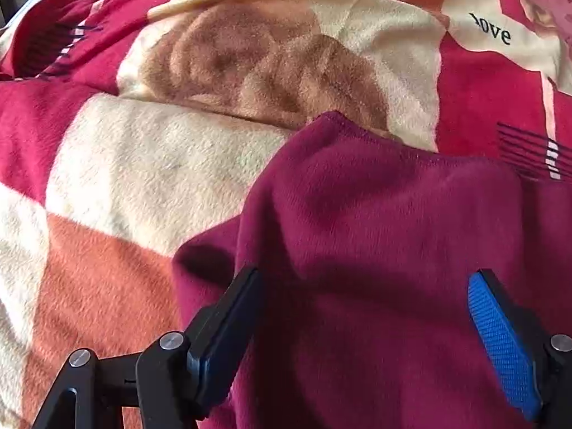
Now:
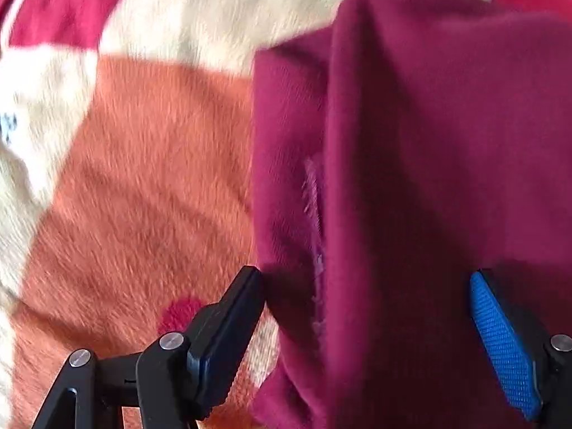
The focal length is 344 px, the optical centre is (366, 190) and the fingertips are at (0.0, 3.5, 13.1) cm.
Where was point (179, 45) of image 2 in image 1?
[112, 220]
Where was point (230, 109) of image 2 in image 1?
[165, 286]
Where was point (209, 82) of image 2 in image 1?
[143, 258]
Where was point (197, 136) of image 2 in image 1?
[141, 306]
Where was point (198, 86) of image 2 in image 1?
[135, 261]
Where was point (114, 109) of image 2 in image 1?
[68, 267]
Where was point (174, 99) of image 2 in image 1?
[116, 270]
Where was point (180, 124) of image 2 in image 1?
[125, 294]
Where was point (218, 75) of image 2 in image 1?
[149, 253]
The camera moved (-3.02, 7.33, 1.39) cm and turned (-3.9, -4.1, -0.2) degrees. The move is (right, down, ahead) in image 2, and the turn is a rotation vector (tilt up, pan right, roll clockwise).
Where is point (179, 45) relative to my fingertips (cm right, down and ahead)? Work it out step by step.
Match in image 1: (112, 220)
Lens distortion: too large to triangulate
Estimated depth ≈ 13.6 cm
Right of the camera ≈ -9.0 cm
Down from the camera ≈ -6.9 cm
Offset = (right, down, depth) − fingertips = (-9.0, -6.9, 13.6) − (0.0, 3.5, 13.1) = (-9.0, -10.4, 0.5) cm
If I closed now, would that point be between the fingertips? no
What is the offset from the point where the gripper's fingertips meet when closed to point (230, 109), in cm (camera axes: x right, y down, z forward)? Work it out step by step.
Match in image 1: (165, 286)
Lens distortion: too large to triangulate
Estimated depth ≈ 14.3 cm
Right of the camera ≈ -6.1 cm
Down from the camera ≈ -3.6 cm
Offset = (right, down, depth) − fingertips = (-6.1, -3.6, 14.3) − (0.0, 3.5, 13.1) = (-6.1, -7.1, 1.2) cm
If I closed now, would that point be between the fingertips? no
